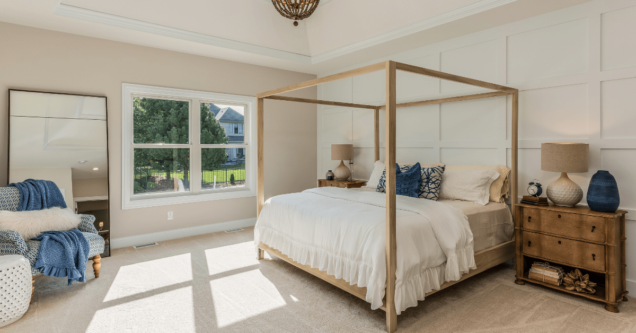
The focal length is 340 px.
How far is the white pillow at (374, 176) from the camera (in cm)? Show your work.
Opposite edges: (380, 160), (370, 187)
Actual size: about 35.7 cm
Size in pixels = sqrt((380 - 370)^2 + (187 - 160)^2) = 29 px
Distance from the camera = focal length * actual size / size in pixels = 340 * 35.7 / 29 = 418.6 cm
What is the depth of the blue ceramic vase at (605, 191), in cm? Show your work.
Opposite edges: (602, 170), (602, 211)
Actual size: about 31.1 cm
Size in pixels = 211 - 170 = 41 px
Distance from the camera = focal length * actual size / size in pixels = 340 * 31.1 / 41 = 257.9 cm
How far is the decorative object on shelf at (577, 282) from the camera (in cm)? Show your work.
Opposite edges: (563, 277), (596, 284)
Actual size: about 27.0 cm
Size in pixels = sqrt((596 - 563)^2 + (284 - 277)^2) = 34 px
Distance from the camera = focal length * actual size / size in pixels = 340 * 27.0 / 34 = 270.0 cm
